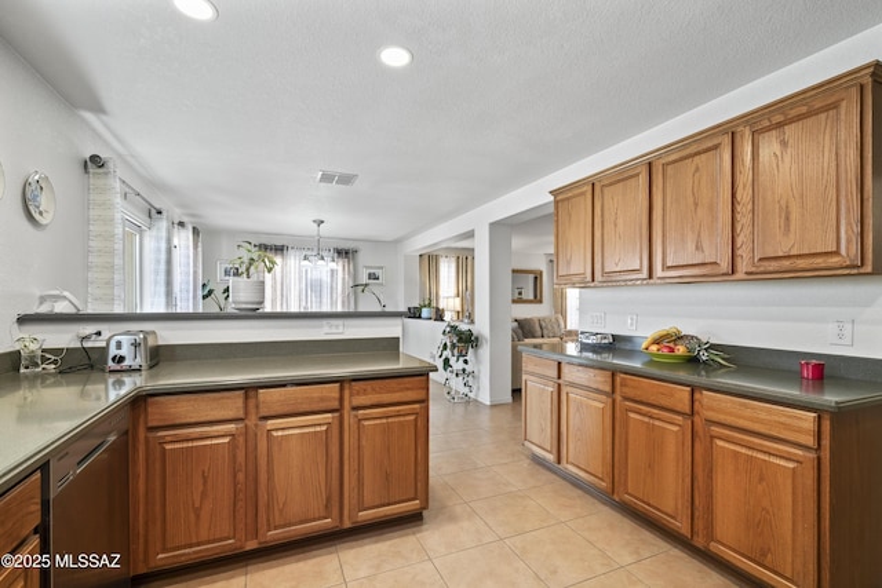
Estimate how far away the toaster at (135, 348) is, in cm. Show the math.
Opposite edges: (106, 351), (158, 351)
True span: about 25.1 cm
Span in the image = 158 - 106 = 52 px
Focal length: about 420 px
Distance from the camera = focal length * true span / span in the image = 420 * 25.1 / 52 = 202.7 cm
